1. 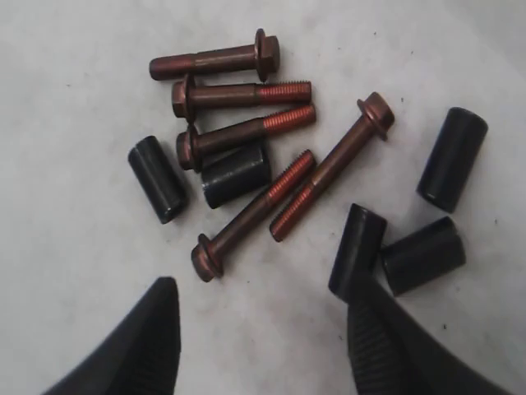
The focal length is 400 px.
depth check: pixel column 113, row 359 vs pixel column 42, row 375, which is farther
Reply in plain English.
It would be pixel column 42, row 375.
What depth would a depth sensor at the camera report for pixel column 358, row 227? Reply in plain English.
Around 17.9 cm.
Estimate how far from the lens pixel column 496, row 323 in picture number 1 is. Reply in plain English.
The camera is 17.6 cm from pixel column 496, row 323 in picture number 1.
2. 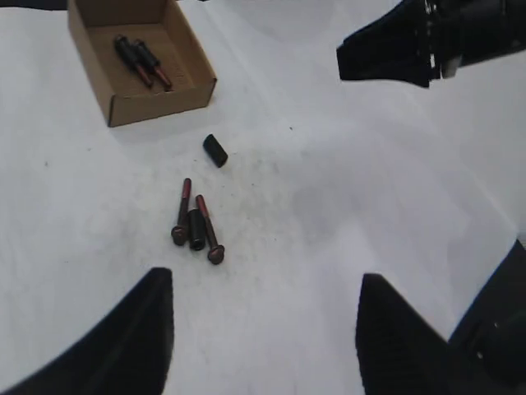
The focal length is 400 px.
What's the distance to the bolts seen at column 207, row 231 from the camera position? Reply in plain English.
The depth is 41.8 cm.
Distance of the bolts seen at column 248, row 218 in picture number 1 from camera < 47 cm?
yes
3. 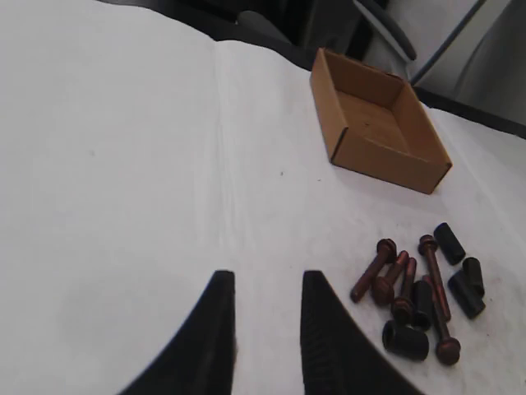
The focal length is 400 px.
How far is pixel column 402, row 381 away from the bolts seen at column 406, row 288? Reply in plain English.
Best guess: 25.1 cm.
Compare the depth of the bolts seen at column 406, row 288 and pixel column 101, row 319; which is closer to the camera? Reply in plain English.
Pixel column 101, row 319 is in front.
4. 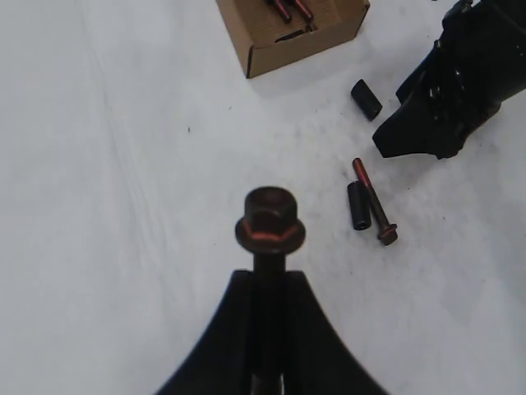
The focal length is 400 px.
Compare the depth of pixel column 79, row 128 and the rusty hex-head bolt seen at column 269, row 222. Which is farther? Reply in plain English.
Pixel column 79, row 128.
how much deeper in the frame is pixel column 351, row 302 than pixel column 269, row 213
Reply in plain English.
Just about 24.0 cm.
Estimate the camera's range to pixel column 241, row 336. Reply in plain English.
Close to 8.5 cm.
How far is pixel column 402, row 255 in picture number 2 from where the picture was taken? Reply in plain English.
Approximately 50.6 cm.
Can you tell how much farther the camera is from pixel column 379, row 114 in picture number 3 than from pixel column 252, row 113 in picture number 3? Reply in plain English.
Just about 10.4 cm.
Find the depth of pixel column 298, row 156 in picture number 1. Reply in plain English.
Close to 19.5 cm.
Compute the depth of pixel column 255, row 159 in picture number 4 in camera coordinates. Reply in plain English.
The camera is 38.3 cm from pixel column 255, row 159 in picture number 4.
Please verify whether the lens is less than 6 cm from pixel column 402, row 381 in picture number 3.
no
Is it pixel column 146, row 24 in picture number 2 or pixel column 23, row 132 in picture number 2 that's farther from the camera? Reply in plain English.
Pixel column 146, row 24 in picture number 2 is the more distant one.
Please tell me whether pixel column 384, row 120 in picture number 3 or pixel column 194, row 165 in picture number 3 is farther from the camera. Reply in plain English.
Probably pixel column 384, row 120 in picture number 3.
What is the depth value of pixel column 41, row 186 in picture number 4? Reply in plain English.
Roughly 34.8 cm.
